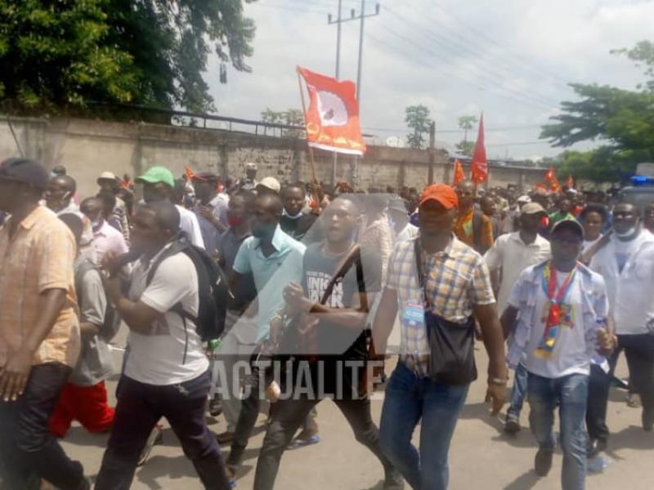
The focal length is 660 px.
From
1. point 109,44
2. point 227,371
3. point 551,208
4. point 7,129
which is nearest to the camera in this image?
point 227,371

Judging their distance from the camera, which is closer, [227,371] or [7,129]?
[227,371]

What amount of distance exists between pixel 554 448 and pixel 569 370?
955 mm

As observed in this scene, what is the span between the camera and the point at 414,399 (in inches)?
121

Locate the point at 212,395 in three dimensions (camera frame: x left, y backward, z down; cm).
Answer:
(84, -481, 110)

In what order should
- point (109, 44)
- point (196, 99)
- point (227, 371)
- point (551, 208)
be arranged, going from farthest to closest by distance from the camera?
point (196, 99) → point (109, 44) → point (551, 208) → point (227, 371)

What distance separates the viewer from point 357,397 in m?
3.47

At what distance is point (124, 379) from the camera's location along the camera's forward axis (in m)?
3.03

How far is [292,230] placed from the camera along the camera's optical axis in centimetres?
566

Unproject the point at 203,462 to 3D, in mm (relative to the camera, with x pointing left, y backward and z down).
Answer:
(579, -3109, 1026)

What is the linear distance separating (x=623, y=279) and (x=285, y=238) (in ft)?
8.08

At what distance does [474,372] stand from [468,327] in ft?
0.68

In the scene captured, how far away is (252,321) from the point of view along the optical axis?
13.1ft

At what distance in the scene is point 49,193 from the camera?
185 inches

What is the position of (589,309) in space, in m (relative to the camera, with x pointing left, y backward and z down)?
(-1.40, -3.53, 0.35)

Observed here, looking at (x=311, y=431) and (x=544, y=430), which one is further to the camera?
(x=311, y=431)

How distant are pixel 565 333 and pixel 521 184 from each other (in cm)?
3110

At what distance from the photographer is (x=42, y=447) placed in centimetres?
291

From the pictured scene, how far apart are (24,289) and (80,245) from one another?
4.10 ft

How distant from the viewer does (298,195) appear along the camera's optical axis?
5.75m

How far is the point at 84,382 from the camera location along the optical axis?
12.9 feet

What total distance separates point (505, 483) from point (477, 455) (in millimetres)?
410

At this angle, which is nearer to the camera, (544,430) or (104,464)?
(104,464)
